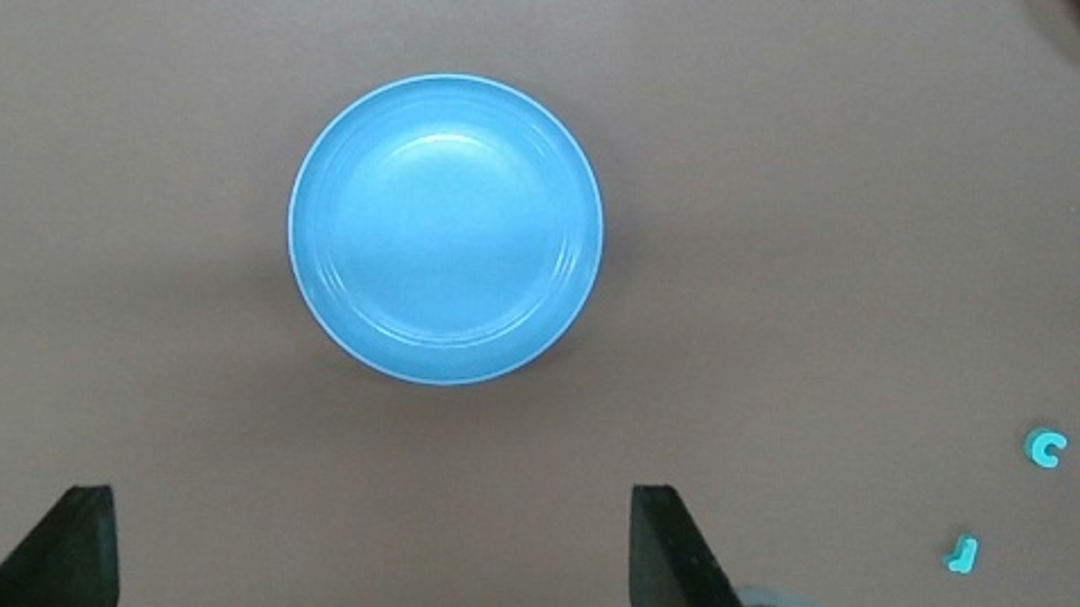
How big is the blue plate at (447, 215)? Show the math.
Real size ≈ 19.6 cm
Edges: (289, 229), (600, 229)
Apparent size = 600 − 289 = 311 px
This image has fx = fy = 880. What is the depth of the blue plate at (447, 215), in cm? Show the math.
Depth = focal length × real size / apparent size = 880 × 19.6 / 311 = 55.5 cm
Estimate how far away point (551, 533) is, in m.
0.593
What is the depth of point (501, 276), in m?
0.568
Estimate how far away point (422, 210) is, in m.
0.565
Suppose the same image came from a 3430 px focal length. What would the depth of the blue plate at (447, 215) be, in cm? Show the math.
Depth = focal length × real size / apparent size = 3430 × 19.6 / 311 = 216.2 cm
